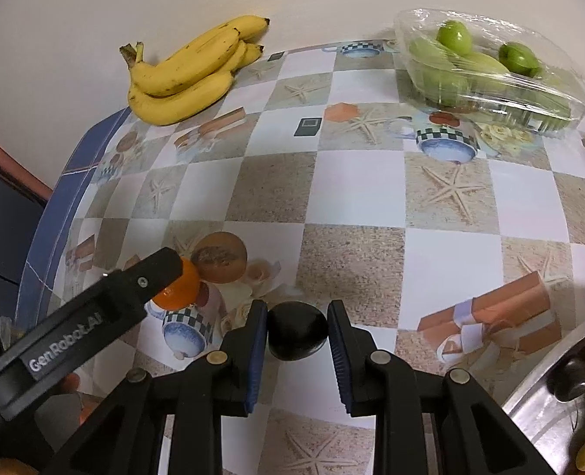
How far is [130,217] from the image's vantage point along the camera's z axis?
255 millimetres

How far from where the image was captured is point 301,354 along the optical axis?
0.372 feet

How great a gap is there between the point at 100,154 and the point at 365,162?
1.499 ft

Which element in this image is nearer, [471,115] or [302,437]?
[302,437]

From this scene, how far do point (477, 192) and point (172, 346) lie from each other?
0.25m

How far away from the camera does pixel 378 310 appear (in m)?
0.14

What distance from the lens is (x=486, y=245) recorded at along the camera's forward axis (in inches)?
5.27

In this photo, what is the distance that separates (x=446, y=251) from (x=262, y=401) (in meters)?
0.15

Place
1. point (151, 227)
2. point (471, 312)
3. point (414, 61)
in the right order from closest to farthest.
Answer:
1. point (471, 312)
2. point (414, 61)
3. point (151, 227)

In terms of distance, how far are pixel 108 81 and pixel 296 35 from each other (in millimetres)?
382

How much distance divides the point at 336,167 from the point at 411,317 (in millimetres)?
116

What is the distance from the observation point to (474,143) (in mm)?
161

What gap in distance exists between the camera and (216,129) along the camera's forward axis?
26.1cm

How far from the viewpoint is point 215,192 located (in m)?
0.22

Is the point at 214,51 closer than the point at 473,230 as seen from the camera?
No

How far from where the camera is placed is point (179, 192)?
23.8 cm

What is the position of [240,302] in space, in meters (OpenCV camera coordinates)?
(-0.036, 0.044, 0.175)

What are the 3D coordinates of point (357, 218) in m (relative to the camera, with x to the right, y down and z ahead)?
(0.042, -0.012, 0.169)

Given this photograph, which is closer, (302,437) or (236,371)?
(236,371)

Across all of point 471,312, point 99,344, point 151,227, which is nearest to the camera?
point 99,344

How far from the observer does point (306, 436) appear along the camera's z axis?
4.99 inches

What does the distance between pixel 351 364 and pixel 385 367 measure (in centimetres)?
1.1

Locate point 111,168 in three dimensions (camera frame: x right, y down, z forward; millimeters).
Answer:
(-274, -105, 326)
